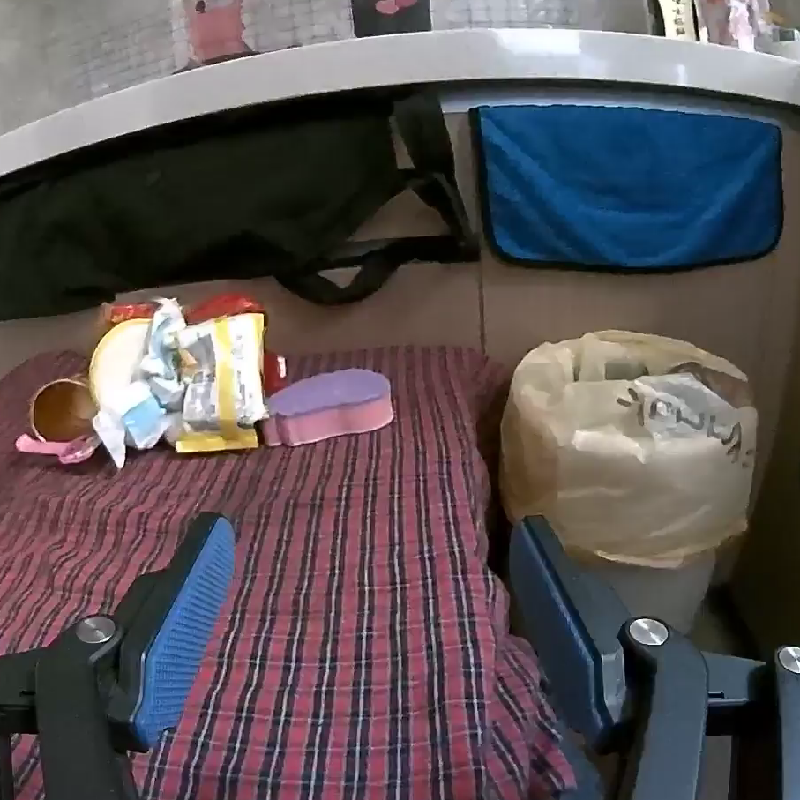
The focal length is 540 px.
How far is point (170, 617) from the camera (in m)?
0.078
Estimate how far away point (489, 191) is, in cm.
50.4
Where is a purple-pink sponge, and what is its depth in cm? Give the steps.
Pixel: (333, 407)
Endpoints: (268, 418), (391, 393)
Size in the image = √((391 − 268)² + (418 − 393)²) = 126 px
Actual size ≈ 10.0 cm
Depth = focal length × actual size / size in the image = 540 × 10.0 / 126 = 42.9 cm
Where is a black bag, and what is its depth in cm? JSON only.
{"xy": [157, 225], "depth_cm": 54.7}
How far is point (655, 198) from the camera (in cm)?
48.0
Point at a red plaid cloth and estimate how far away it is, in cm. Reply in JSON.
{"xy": [316, 578], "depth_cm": 28.6}
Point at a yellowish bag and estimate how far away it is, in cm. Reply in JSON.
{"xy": [624, 454], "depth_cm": 35.6}
